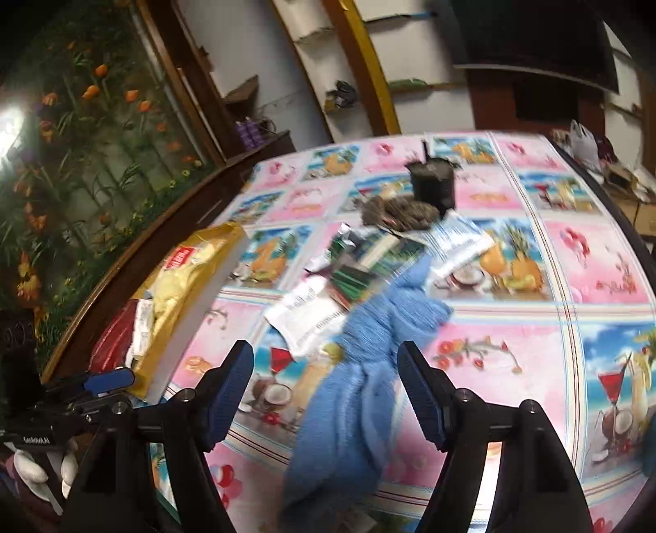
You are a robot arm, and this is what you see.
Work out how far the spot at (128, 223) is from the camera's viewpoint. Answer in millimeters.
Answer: 879 mm.
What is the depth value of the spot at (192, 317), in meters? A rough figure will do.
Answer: 0.27 m.
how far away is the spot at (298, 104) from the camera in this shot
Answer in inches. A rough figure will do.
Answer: 55 in.
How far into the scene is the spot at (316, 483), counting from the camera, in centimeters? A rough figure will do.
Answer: 12 cm.
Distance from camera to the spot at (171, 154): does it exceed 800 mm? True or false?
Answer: True.
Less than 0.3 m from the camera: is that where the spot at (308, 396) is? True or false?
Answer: True.
